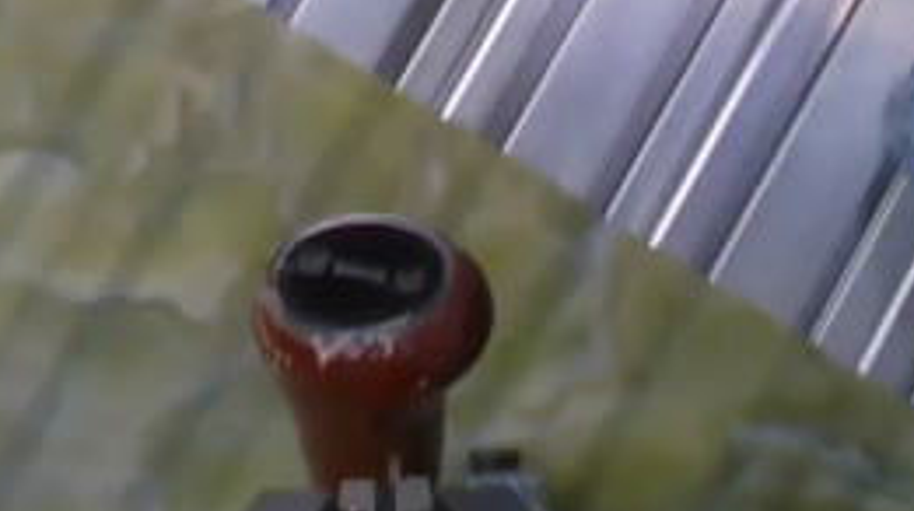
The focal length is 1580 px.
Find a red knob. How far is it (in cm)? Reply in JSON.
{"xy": [372, 316], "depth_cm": 29.1}
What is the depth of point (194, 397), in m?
0.494
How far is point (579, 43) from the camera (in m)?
0.514
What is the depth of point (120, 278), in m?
0.493
